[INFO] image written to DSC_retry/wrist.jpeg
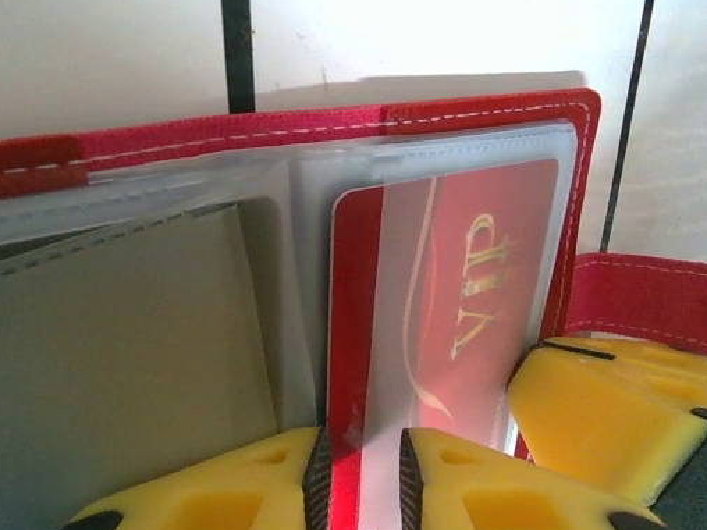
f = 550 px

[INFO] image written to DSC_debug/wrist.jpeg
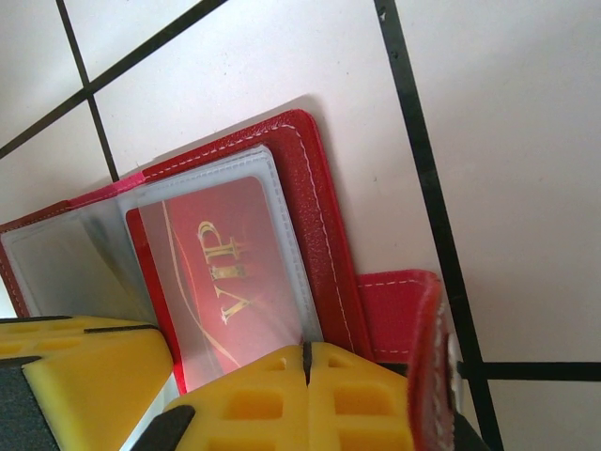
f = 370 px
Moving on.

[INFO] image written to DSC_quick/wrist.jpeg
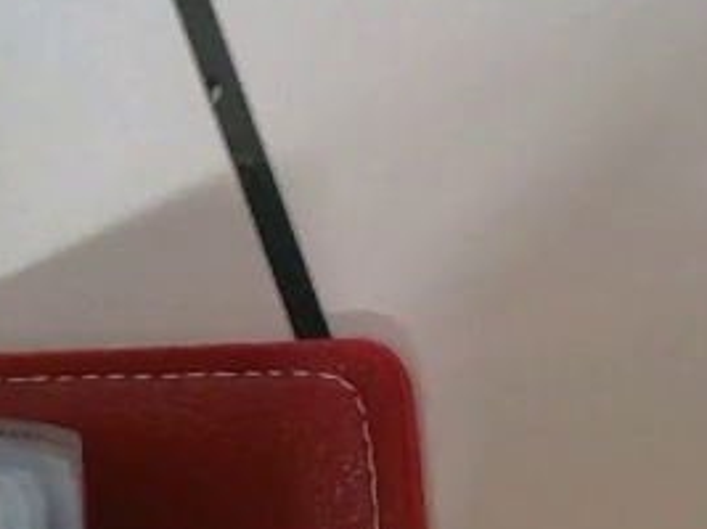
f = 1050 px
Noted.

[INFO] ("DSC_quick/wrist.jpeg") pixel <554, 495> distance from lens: 88 mm
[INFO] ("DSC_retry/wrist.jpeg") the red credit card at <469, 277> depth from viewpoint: 100 mm
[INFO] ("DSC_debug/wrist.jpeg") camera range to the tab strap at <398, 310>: 85 mm
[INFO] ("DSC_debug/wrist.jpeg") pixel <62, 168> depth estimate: 141 mm
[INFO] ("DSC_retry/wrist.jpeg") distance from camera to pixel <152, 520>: 63 mm
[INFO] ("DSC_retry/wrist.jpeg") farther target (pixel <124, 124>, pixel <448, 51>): pixel <448, 51>
